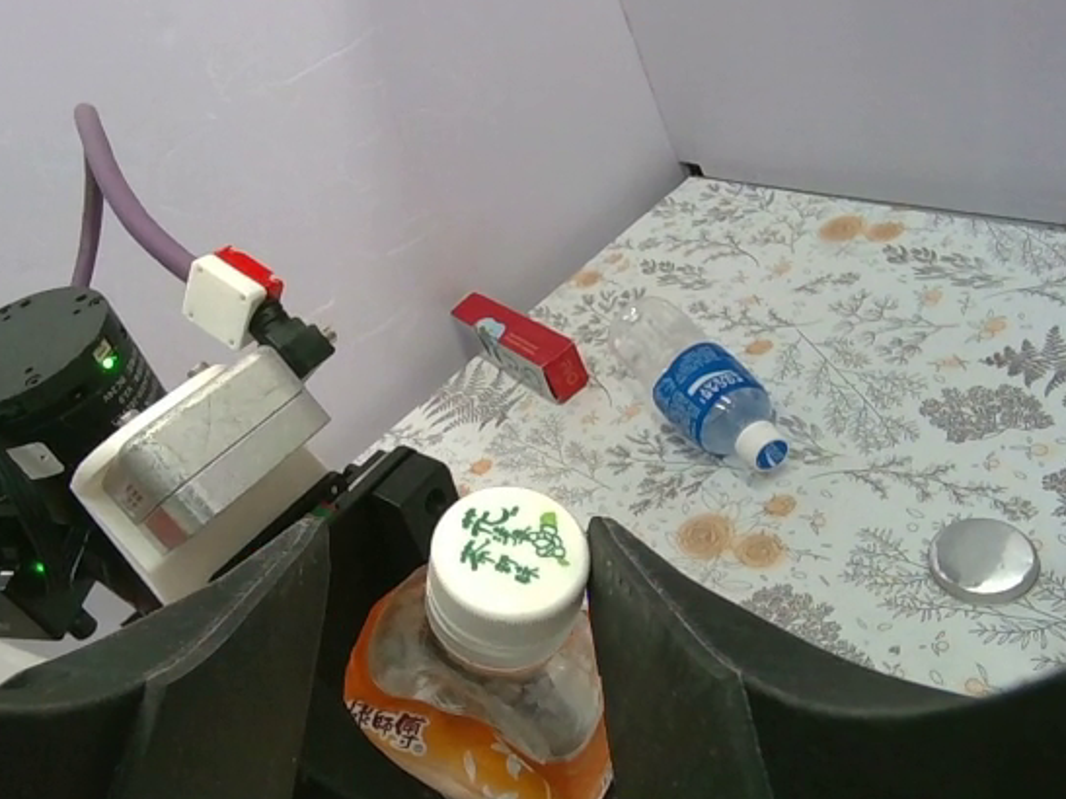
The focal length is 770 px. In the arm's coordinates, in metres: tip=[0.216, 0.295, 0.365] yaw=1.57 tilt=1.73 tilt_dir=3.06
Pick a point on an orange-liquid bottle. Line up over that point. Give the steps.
Orange-liquid bottle: pixel (472, 683)
Going straight down, the gripper lands at: (455, 537)
Gap right in the image ≈ -0.014 m, after correcting for the viewing angle (in raw pixels, the point is right of the landing spot)
Gap up in the image ≈ -0.009 m
Image right, in the arm's axes = (cos(yaw), sin(yaw)) = (cos(1.57), sin(1.57)) = (0.001, 1.000)
Image up, in the arm's axes = (-sin(yaw), cos(yaw)) = (-1.000, 0.001)
Move = gap right · image right + gap up · image up = -0.014 · (0.001, 1.000) + (-0.009) · (-1.000, 0.001) = (0.009, -0.014) m
Goal = tip + move = (0.216, 0.295) + (0.009, -0.014) = (0.225, 0.281) m
Length of the move = √(0.009² + (-0.014)²) = 0.017 m
Already lined up (within 0.02 m)? 0.017 < 0.02, so yes
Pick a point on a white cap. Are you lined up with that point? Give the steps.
White cap: pixel (507, 571)
Going straight down, the gripper lands at: (455, 537)
Gap right in the image ≈ 0.010 m
Gap up in the image ≈ -0.013 m
Image right, in the arm's axes = (cos(yaw), sin(yaw)) = (cos(1.57), sin(1.57)) = (0.001, 1.000)
Image up, in the arm's axes = (-sin(yaw), cos(yaw)) = (-1.000, 0.001)
Move = gap right · image right + gap up · image up = 0.010 · (0.001, 1.000) + (-0.013) · (-1.000, 0.001) = (0.013, 0.010) m
Goal = tip + move = (0.216, 0.295) + (0.013, 0.010) = (0.229, 0.305) m
Length of the move = √(0.013² + 0.010²) = 0.016 m
Lined up (within 0.02 m)? 0.016 < 0.02, so yes
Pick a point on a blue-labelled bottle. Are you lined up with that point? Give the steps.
Blue-labelled bottle: pixel (710, 400)
Going straight down, the gripper lands at: (455, 537)
Gap right in the image ≈ 0.055 m
Gap up in the image ≈ 0.343 m
Image right, in the arm's axes = (cos(yaw), sin(yaw)) = (cos(1.57), sin(1.57)) = (0.001, 1.000)
Image up, in the arm's axes = (-sin(yaw), cos(yaw)) = (-1.000, 0.001)
Move = gap right · image right + gap up · image up = 0.055 · (0.001, 1.000) + 0.343 · (-1.000, 0.001) = (-0.343, 0.055) m
Goal = tip + move = (0.216, 0.295) + (-0.343, 0.055) = (-0.127, 0.350) m
Length of the move = √((-0.343)² + 0.055²) = 0.347 m
Lined up (within 0.02 m)? 0.347 ≥ 0.02, so no
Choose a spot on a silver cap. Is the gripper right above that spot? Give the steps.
Silver cap: pixel (983, 562)
Going straight down, the gripper lands at: (455, 537)
Gap right in the image ≈ 0.160 m
Gap up in the image ≈ 0.187 m, after correcting for the viewing angle (in raw pixels, the point is below the landing spot)
Image right, in the arm's axes = (cos(yaw), sin(yaw)) = (cos(1.57), sin(1.57)) = (0.001, 1.000)
Image up, in the arm's axes = (-sin(yaw), cos(yaw)) = (-1.000, 0.001)
Move = gap right · image right + gap up · image up = 0.160 · (0.001, 1.000) + 0.187 · (-1.000, 0.001) = (-0.187, 0.160) m
Goal = tip + move = (0.216, 0.295) + (-0.187, 0.160) = (0.029, 0.455) m
Length of the move = √((-0.187)² + 0.160²) = 0.246 m
Lined up (within 0.02 m)? 0.246 ≥ 0.02, so no
